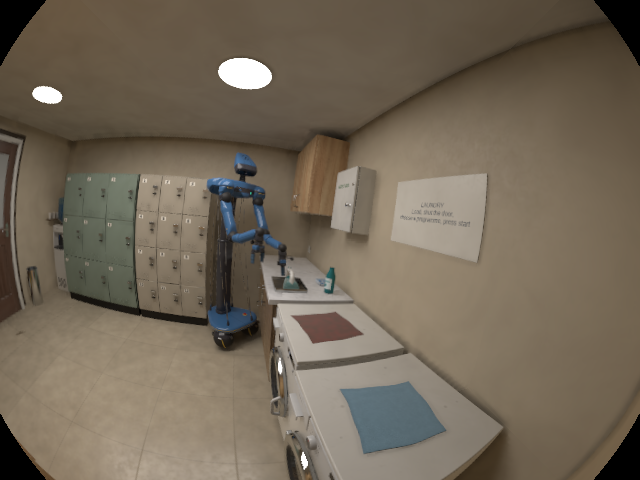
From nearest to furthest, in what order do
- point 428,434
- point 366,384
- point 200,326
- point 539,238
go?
point 428,434
point 539,238
point 366,384
point 200,326

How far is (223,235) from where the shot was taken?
80.14 inches

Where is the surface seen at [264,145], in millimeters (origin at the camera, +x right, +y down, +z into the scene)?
(-721, -1227, 2607)

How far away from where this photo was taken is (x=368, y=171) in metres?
1.436

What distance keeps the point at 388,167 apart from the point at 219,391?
6.820 ft

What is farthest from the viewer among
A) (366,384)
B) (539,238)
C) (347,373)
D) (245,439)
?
(245,439)

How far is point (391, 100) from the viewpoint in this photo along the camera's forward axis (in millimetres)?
1187

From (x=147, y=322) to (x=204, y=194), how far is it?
1670mm

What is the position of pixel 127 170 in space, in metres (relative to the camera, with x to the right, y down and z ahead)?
(-2.598, -0.938, 2.046)

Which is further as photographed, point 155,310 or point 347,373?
point 155,310

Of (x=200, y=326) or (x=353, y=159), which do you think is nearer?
(x=353, y=159)

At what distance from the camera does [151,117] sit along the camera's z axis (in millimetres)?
1523

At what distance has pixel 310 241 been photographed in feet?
9.375

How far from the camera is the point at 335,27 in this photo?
0.625 m

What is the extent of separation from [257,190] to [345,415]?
2012 millimetres

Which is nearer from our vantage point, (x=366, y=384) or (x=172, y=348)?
(x=366, y=384)

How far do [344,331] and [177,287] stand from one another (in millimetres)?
1972

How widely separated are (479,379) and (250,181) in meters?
2.850

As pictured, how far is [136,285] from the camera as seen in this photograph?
191.7cm

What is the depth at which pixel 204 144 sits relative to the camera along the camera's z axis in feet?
7.750

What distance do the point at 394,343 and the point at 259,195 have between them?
5.897ft

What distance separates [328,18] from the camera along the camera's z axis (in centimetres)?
57.2

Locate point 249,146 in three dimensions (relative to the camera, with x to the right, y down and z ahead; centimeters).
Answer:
(-90.8, -120.4, 255.0)
